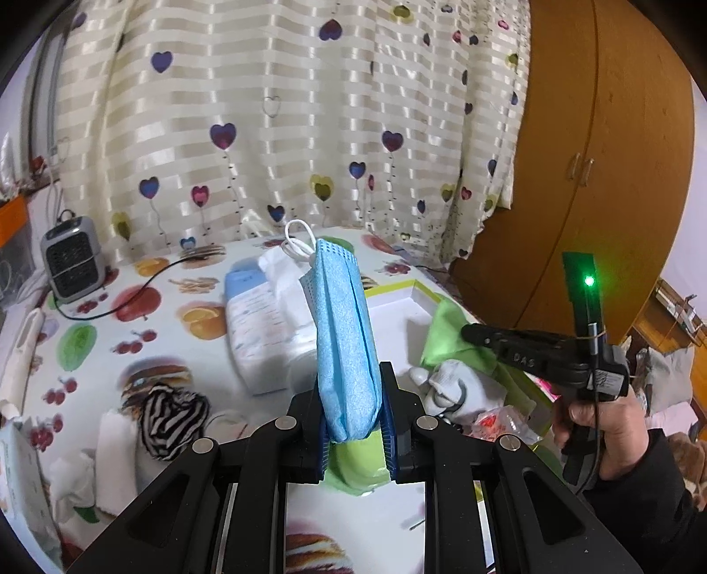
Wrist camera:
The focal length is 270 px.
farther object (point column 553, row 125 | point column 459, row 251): Point column 459, row 251
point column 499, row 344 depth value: 194 mm
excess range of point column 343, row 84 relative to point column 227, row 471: 417 mm
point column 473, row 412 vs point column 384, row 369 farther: Point column 473, row 412
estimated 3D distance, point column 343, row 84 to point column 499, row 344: 618 mm
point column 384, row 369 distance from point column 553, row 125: 1033 mm
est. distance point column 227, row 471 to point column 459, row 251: 1072 mm
